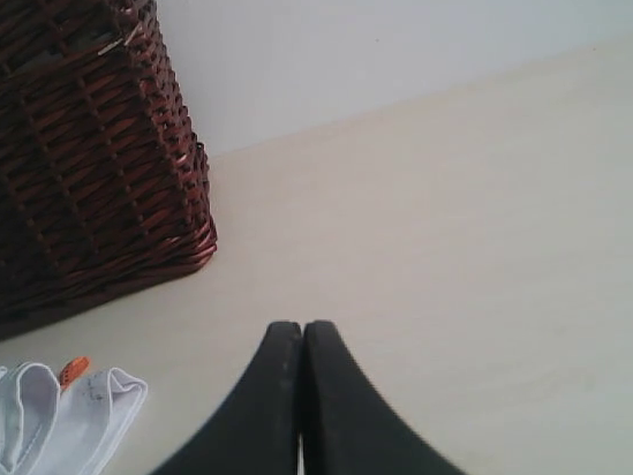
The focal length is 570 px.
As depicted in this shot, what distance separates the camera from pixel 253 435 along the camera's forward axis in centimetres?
7.7

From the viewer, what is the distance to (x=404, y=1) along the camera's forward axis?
23.40 inches

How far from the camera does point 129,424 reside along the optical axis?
374 millimetres

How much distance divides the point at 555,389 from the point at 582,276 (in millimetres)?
91

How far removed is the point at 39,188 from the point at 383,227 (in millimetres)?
271

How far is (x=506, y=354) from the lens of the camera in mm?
341

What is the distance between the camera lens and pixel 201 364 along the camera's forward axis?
0.401m

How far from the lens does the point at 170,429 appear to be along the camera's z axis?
1.190 ft

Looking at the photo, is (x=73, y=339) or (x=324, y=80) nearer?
(x=73, y=339)

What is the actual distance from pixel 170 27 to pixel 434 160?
30.9 cm

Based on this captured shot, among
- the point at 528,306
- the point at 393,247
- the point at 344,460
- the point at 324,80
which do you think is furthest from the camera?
the point at 324,80

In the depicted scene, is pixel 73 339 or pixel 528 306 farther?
pixel 73 339

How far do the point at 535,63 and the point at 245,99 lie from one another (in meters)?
0.330

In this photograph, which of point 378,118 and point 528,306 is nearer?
point 528,306

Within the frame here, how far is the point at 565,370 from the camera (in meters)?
0.323

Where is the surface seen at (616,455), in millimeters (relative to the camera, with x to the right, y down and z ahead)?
(140, 102, 279)

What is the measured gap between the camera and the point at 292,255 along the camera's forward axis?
476 mm

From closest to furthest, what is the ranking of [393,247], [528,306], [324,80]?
1. [528,306]
2. [393,247]
3. [324,80]

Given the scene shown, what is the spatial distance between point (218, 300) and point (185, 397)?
0.300 feet

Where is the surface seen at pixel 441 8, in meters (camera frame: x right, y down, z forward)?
(0.133, -0.245, 0.602)

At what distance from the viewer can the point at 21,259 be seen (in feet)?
1.490

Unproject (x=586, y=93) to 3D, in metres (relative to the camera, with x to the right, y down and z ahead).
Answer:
(0.261, -0.140, 0.557)

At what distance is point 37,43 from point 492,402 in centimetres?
36.1
